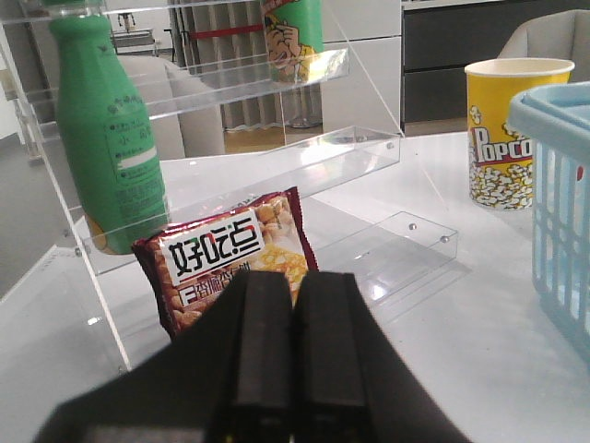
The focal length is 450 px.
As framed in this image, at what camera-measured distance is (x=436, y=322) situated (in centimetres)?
40.7

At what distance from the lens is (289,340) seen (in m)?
0.09

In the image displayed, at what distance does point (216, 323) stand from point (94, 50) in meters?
0.29

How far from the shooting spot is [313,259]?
40.1cm

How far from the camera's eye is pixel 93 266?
34.6cm

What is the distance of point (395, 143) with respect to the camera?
0.52 meters

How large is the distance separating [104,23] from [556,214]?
364 millimetres

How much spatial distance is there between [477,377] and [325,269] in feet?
0.65

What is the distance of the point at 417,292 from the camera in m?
0.45

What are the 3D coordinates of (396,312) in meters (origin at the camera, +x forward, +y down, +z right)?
(0.424, 0.104, 0.095)

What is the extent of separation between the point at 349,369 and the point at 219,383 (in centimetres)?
2.2

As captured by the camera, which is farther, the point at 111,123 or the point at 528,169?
the point at 528,169

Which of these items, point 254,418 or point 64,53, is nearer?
point 254,418

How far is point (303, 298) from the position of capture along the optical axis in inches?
3.92

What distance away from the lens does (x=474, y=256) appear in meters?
0.50

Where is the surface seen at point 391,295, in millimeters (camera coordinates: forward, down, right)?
(449, 94, 95)

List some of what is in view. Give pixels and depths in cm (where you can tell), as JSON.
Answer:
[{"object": "yellow popcorn cup", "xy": [509, 132]}, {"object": "green bottle", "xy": [106, 138], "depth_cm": 33.1}, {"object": "clear acrylic shelf", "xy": [277, 166]}, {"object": "dark red snack packet", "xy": [230, 258], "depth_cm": 35.4}]

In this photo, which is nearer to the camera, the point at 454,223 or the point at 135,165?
the point at 135,165
